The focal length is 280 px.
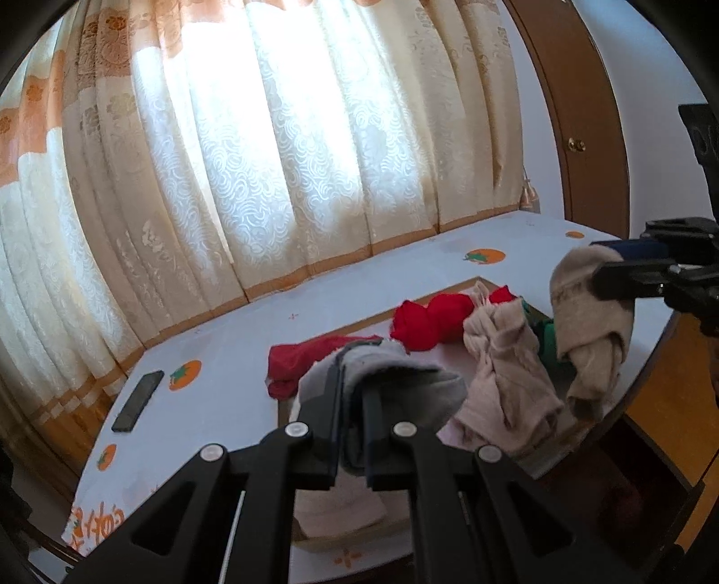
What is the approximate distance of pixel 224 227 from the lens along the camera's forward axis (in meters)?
0.517

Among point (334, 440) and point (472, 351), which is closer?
point (334, 440)

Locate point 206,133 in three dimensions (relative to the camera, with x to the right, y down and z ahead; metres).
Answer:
(-0.288, -0.345, 0.408)

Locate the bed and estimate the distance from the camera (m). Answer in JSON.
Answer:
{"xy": [224, 360], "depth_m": 0.430}

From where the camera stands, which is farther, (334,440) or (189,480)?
(334,440)

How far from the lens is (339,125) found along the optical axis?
492 mm

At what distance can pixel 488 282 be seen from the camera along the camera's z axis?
0.367 m

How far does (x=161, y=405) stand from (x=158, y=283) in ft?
0.990

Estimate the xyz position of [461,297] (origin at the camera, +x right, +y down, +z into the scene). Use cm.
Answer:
(12.7, -1.1, 30.0)

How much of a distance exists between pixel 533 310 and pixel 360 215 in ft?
1.436

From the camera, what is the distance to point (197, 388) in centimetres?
37.5

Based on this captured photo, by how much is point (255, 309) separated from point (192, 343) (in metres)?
0.166

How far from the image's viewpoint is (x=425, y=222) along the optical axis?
0.646m

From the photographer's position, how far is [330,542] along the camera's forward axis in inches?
5.29

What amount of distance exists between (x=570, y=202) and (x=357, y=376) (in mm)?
1203

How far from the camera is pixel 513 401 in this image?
159mm

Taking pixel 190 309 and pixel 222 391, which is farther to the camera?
pixel 190 309

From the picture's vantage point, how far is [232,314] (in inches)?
23.58
